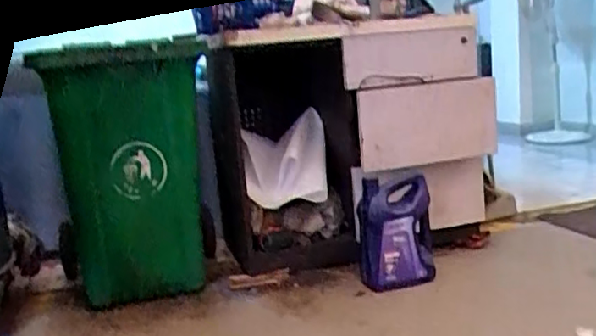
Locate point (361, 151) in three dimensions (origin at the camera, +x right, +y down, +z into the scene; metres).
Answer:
(0.197, -0.051, 1.962)

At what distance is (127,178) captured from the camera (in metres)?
1.68

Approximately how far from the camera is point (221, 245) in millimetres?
2287

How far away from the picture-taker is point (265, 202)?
6.666ft

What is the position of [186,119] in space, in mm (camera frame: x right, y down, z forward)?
(-302, -132, 1708)

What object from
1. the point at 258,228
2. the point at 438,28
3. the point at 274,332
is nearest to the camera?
the point at 438,28

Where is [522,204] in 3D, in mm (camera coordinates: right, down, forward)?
(994, 163, 2782)

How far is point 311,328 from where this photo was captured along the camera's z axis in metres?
1.78

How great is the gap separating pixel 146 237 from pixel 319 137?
647 mm

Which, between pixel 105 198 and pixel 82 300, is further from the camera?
pixel 82 300

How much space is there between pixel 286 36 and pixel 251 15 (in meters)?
0.17

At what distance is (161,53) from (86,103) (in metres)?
0.22

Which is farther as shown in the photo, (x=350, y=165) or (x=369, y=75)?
(x=350, y=165)

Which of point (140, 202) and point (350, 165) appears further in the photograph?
point (350, 165)

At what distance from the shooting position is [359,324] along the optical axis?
171.1 cm

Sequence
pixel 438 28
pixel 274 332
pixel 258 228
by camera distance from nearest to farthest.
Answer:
pixel 438 28, pixel 274 332, pixel 258 228

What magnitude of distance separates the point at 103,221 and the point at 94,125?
0.29 metres

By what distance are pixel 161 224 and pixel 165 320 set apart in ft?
1.12

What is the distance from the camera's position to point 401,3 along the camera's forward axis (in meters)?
1.70

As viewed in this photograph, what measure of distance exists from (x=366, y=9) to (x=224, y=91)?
0.48 m

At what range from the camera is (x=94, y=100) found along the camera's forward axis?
157.2cm

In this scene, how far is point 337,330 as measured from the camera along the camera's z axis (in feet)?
5.66

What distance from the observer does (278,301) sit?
1872 millimetres
